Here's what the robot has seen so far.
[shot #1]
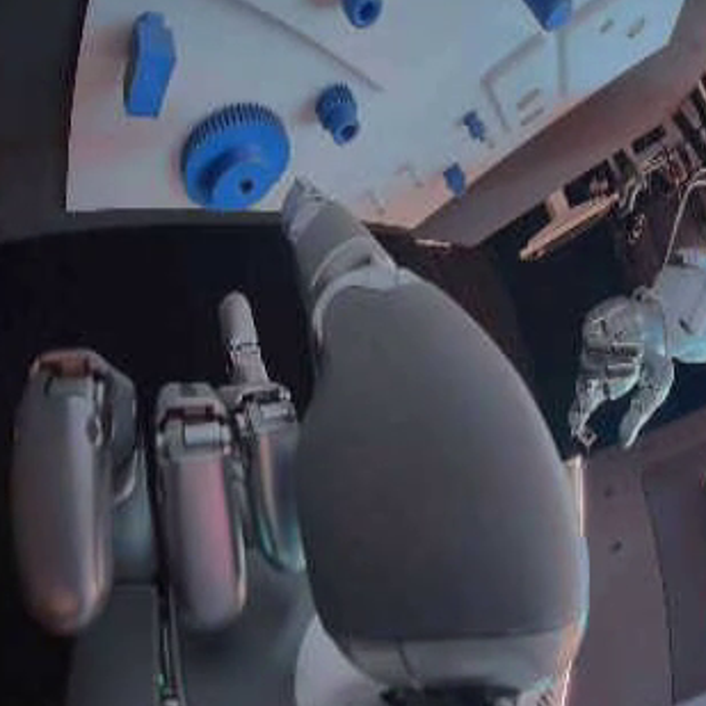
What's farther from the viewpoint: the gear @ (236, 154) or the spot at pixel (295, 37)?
The gear @ (236, 154) is the more distant one.

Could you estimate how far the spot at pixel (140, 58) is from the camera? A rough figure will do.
6 cm from the camera.

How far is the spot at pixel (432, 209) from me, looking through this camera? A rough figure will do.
The depth is 38 cm.

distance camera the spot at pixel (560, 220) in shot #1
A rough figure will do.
130 cm.

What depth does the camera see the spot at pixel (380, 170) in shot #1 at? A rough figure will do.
24 cm, roughly.

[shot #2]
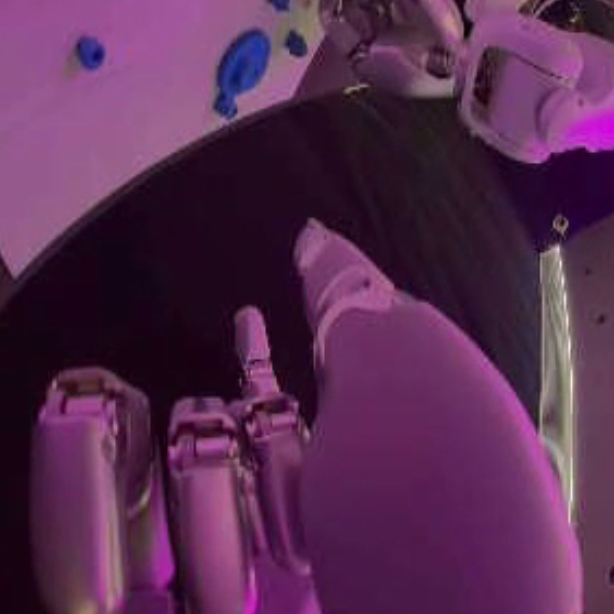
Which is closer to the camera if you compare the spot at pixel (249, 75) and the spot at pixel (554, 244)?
The spot at pixel (249, 75), by the look of it.

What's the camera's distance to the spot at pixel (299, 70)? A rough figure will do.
37 cm.

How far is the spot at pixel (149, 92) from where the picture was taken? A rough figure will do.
It's 20 cm away.

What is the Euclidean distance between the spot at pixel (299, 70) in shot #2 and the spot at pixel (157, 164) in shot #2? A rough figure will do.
Around 22 cm, point to point.

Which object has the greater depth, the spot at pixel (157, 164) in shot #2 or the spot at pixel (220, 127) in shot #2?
The spot at pixel (220, 127) in shot #2 sits farther back.

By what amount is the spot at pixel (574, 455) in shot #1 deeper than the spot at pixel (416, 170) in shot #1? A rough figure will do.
That's about 192 cm.

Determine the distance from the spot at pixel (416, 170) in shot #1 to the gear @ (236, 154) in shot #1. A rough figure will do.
~19 cm

